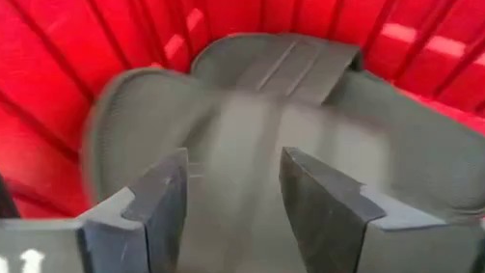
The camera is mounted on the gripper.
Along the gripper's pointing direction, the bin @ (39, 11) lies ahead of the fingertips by 4.4 cm.
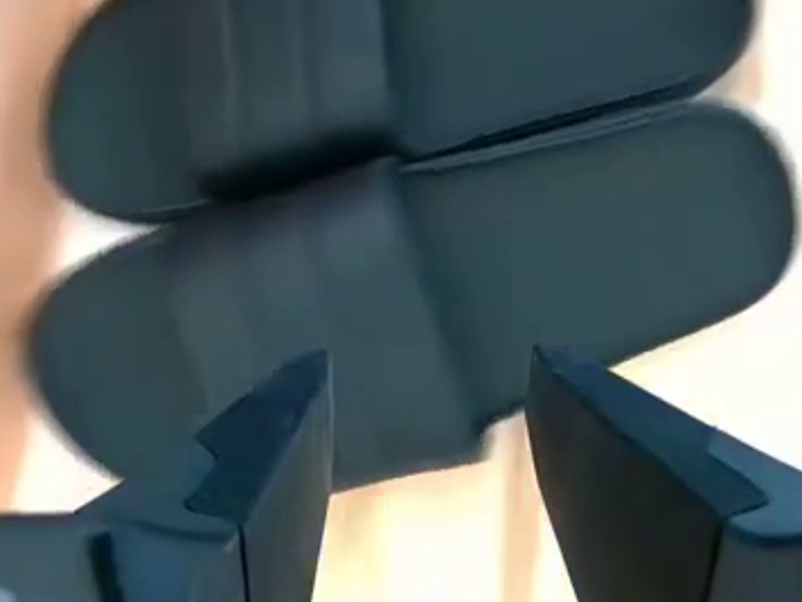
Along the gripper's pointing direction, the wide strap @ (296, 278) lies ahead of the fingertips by 9.5 cm.
